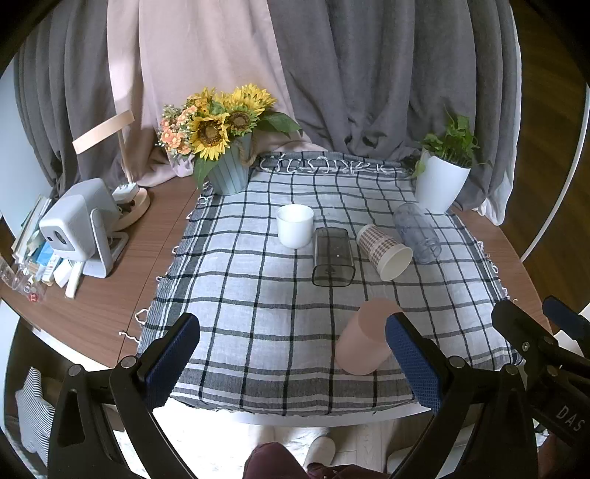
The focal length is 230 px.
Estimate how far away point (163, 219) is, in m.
0.51
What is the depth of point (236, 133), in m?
0.37
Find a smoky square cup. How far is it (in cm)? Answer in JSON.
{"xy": [332, 257], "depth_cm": 34.4}
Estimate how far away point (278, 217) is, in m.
0.40
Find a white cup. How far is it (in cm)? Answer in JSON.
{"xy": [295, 226], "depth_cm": 38.1}
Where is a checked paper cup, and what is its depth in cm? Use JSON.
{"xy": [384, 251], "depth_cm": 34.6}
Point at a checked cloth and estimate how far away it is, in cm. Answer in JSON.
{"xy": [258, 294], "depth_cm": 35.9}
